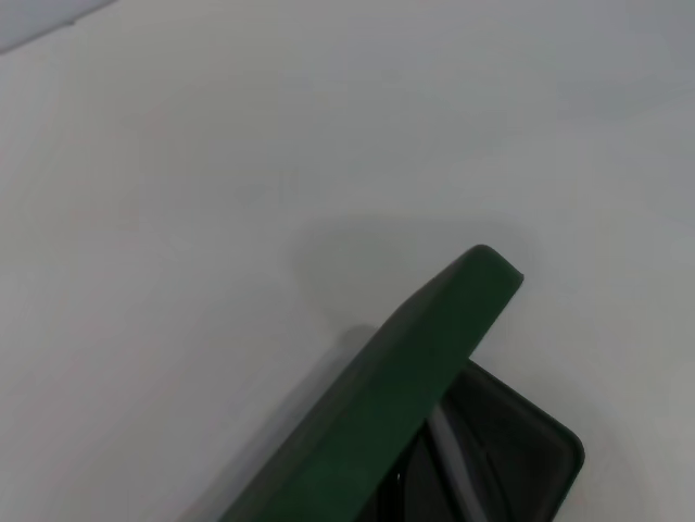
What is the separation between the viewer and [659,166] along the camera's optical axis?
31.7 centimetres

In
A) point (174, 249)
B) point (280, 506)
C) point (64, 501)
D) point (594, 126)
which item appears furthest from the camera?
point (594, 126)

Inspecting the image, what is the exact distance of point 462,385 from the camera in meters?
0.229

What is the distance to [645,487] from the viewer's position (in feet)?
0.761

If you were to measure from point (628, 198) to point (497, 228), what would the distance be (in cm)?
6.7

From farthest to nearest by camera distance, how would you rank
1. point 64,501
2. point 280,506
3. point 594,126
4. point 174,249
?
point 594,126 > point 174,249 > point 64,501 > point 280,506

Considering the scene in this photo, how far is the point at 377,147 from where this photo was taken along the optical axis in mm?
302

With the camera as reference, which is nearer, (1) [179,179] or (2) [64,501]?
(2) [64,501]

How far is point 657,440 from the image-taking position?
0.242 meters

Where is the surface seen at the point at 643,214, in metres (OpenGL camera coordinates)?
(0.136, 0.022, -0.300)

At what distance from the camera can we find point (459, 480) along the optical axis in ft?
0.695

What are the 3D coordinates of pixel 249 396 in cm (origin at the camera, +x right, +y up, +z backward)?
(-3.2, -4.6, -23.2)

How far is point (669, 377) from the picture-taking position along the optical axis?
0.841 feet

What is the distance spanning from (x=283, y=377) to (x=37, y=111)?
0.534ft

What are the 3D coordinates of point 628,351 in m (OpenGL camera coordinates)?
(0.112, -0.034, -0.260)

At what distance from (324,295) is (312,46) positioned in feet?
0.470

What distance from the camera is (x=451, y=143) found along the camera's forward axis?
1.013 ft

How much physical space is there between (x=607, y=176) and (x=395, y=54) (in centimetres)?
11.9

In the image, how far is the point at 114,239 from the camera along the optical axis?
25.9 cm

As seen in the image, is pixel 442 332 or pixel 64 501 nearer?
pixel 442 332

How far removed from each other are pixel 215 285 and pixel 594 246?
0.529 feet

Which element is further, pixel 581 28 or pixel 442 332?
pixel 581 28

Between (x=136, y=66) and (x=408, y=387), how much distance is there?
22.6 cm
